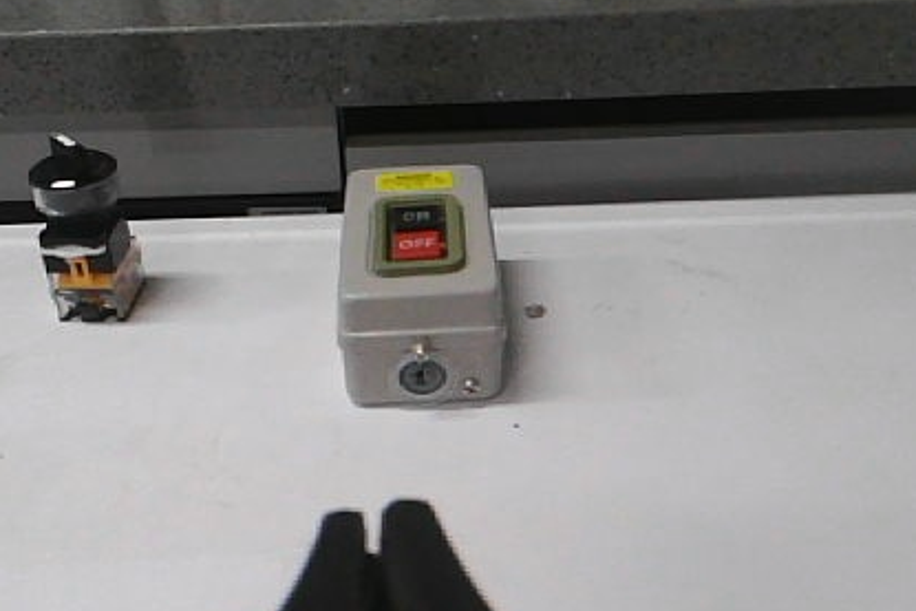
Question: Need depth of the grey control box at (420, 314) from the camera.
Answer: around 371mm

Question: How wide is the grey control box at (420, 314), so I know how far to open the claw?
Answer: around 57mm

